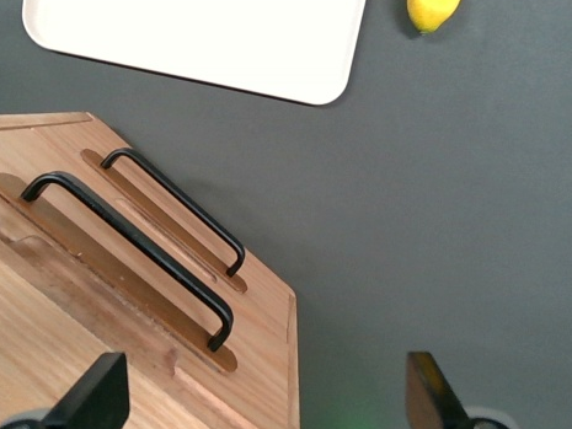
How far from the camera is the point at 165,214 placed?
47.5 cm

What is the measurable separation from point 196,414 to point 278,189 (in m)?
0.345

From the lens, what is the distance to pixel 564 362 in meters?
0.645

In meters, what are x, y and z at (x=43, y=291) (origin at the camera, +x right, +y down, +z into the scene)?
(-0.135, 0.043, 0.266)

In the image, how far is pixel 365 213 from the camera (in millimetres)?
597

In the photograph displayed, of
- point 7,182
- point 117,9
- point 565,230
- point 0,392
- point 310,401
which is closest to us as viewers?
point 0,392

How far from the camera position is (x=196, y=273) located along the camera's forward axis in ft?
1.430

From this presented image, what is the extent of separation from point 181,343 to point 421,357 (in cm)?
22.1

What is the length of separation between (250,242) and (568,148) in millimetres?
412

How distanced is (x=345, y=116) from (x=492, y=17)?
0.204m

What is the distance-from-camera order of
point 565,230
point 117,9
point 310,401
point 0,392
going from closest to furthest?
point 0,392
point 117,9
point 565,230
point 310,401

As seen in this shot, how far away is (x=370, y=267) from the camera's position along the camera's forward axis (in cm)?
61.5

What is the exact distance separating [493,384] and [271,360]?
408 millimetres

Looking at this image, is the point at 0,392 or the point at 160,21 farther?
the point at 160,21

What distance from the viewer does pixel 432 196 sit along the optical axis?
590mm

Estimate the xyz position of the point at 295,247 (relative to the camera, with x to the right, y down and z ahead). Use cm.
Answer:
(1.3, 4.2, 61.0)

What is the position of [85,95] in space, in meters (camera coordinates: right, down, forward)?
(-0.241, -0.144, 0.565)

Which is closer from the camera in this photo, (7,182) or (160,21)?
(7,182)

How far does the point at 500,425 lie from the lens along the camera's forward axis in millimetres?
96

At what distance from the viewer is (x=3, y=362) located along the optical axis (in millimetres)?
273

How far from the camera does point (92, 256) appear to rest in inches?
12.59

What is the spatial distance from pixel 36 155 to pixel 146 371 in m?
0.210

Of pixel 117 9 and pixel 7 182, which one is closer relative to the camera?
pixel 7 182
